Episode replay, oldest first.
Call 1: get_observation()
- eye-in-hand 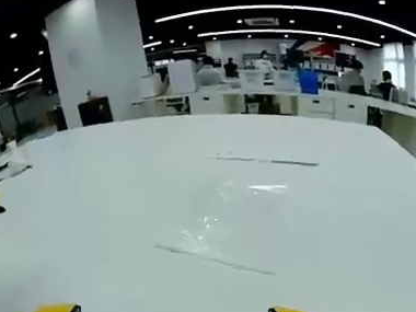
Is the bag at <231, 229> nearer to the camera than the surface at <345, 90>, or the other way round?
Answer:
Should be the bag at <231, 229>.
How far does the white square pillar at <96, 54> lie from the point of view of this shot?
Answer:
8 feet, roughly.
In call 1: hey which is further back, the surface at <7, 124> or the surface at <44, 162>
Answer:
The surface at <7, 124> is farther.
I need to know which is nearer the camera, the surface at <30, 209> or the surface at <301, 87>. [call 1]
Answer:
The surface at <30, 209>, it seems.
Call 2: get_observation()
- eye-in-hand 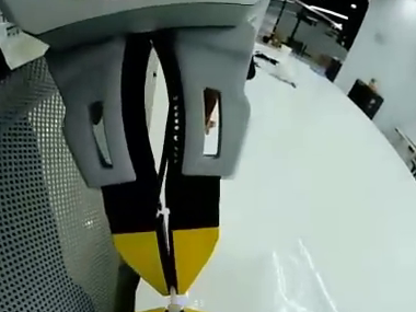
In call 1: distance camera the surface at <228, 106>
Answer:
Somewhere near 8 feet.
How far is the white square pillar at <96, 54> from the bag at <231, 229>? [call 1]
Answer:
Somewhere around 9 feet.
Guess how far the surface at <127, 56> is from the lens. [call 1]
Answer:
I'd estimate 9 feet.
